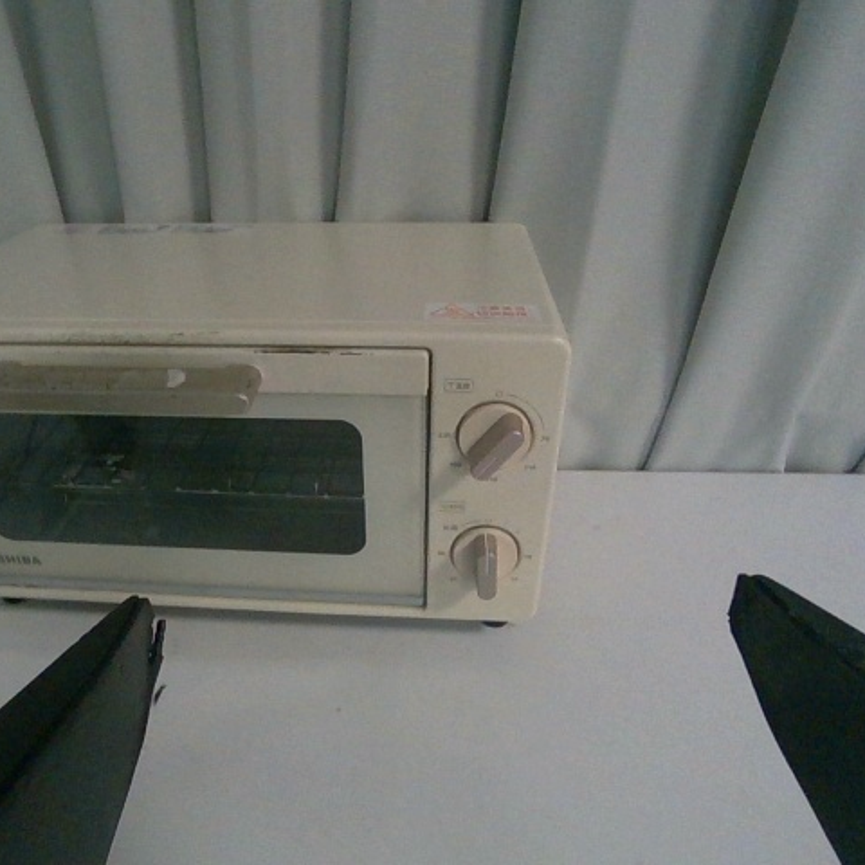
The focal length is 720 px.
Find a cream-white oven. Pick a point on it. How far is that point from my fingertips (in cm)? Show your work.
Where the fingertips would meet: pixel (411, 602), depth ≈ 10.0 cm
Cream-white oven: pixel (296, 418), depth ≈ 36.0 cm
Ahead = object depth - fingertip depth = 36.0 - 10.0 = 26.0 cm
Right of the fingertips ≈ -3.7 cm
Down from the fingertips ≈ -3.4 cm
Distance = √(ahead² + right² + down²) = √(26.0² + (-3.7)² + (-3.4)²) = 26.5 cm
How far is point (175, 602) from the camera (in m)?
0.432
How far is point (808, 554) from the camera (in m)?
0.509
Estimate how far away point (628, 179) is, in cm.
46.5
